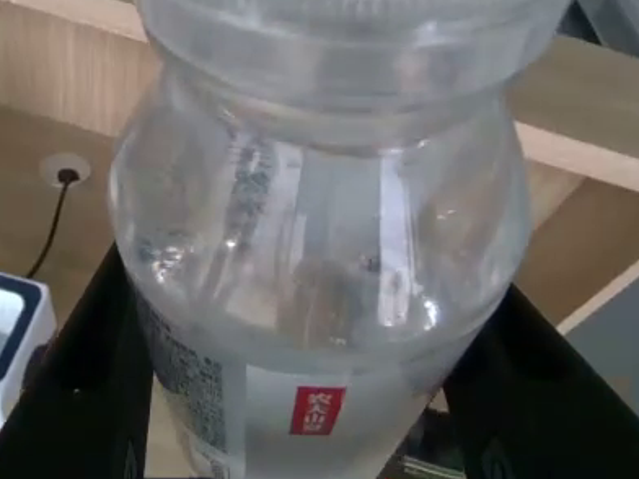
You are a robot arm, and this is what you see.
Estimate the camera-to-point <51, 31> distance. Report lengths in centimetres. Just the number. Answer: 57.0
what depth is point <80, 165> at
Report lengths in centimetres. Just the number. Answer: 63.7
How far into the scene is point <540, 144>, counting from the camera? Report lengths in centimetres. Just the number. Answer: 46.6
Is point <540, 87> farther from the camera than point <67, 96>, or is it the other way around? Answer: point <67, 96>
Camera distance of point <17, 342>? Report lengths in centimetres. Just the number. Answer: 39.7
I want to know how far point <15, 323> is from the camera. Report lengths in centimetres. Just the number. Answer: 40.7
